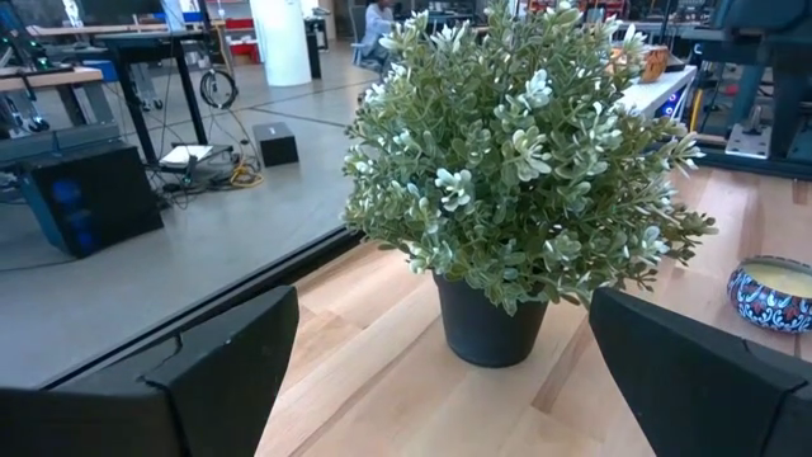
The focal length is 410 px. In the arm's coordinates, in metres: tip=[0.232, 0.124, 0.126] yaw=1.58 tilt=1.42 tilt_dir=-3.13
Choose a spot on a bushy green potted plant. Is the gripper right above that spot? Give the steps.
Bushy green potted plant: pixel (520, 178)
Where the gripper would land: below the image
Offset right in the image ≈ 0.035 m
Offset up in the image ≈ 0.070 m
Image right, in the arm's axes = (cos(yaw), sin(yaw)) = (cos(1.58), sin(1.58)) = (-0.009, 1.000)
Image up, in the arm's axes = (-sin(yaw), cos(yaw)) = (-1.000, -0.009)
Move = offset right * image right + offset up * image up = 0.035 * (-0.009, 1.000) + 0.070 * (-1.000, -0.009) = (-0.070, 0.034) m
Goal = tip + move = (0.232, 0.124) + (-0.070, 0.034) = (0.162, 0.158) m
Distance to move = sqrt((-0.070)^2 + 0.034^2) = 0.078 m
Lined up (within 0.02 m)? 0.078 >= 0.02, so no
